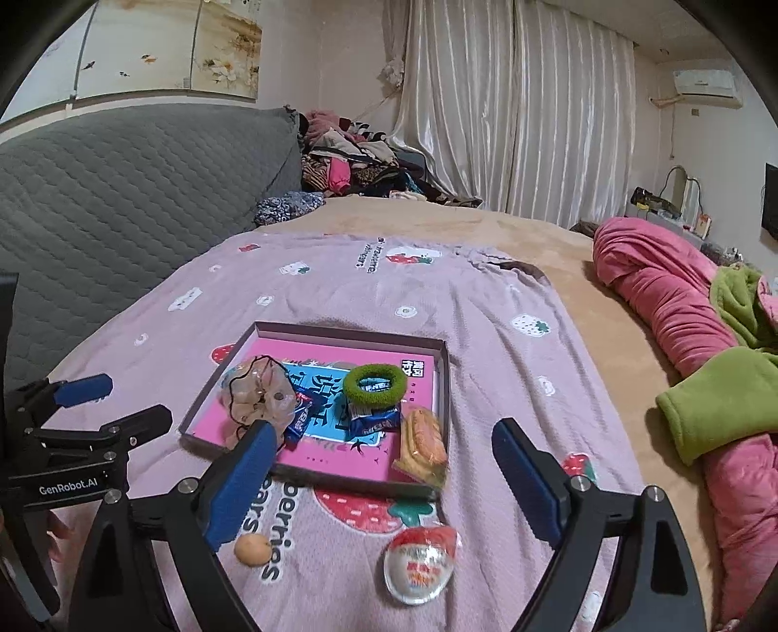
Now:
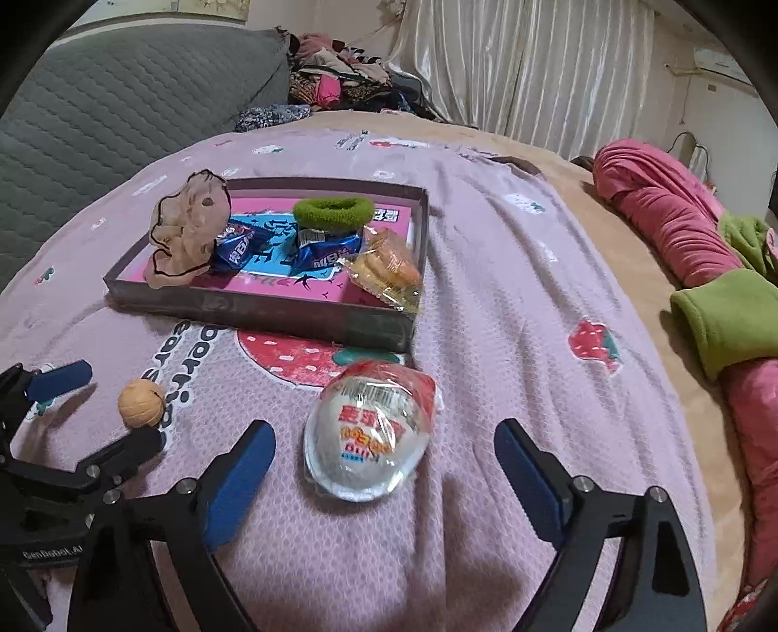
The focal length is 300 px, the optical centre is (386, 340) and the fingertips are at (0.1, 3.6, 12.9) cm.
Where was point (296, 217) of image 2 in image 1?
[347, 394]
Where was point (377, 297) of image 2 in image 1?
[418, 481]
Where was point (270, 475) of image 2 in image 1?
[361, 591]
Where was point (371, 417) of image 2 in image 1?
[423, 567]
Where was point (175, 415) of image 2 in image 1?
[283, 556]
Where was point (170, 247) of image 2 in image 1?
[246, 423]
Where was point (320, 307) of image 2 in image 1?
[377, 483]
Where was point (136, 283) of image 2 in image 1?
[216, 445]
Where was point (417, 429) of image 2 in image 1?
[447, 566]
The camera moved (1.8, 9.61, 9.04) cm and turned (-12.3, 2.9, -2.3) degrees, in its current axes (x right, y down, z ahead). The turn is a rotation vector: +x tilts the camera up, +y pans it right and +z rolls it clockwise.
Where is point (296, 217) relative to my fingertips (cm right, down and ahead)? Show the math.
Same point in image 1: (347, 394)
Lens distortion: too large to triangulate
Depth ≈ 23.8 cm
Right of the camera ≈ -7.8 cm
Down from the camera ≈ -10.8 cm
Offset = (right, down, depth) - fingertips = (-7.8, -10.8, 23.8) - (0.1, 3.6, 12.9) = (-7.9, -14.4, 10.9) cm
Would closing now pinch that exact spot? no
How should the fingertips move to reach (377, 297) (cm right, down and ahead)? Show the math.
Same point in image 1: (418, 481)
Lens distortion: too large to triangulate
Depth ≈ 19.3 cm
Right of the camera = (x - centre x) × depth / focal length = (377 - 386) × 19.3 / 300 = -0.6 cm
Down from the camera = (y - centre y) × depth / focal length = (297 - 340) × 19.3 / 300 = -2.8 cm
Offset = (right, down, depth) - fingertips = (-0.6, -2.8, 19.3) - (0.1, 3.6, 12.9) = (-0.7, -6.4, 6.4) cm
Would closing now pinch that exact spot? no
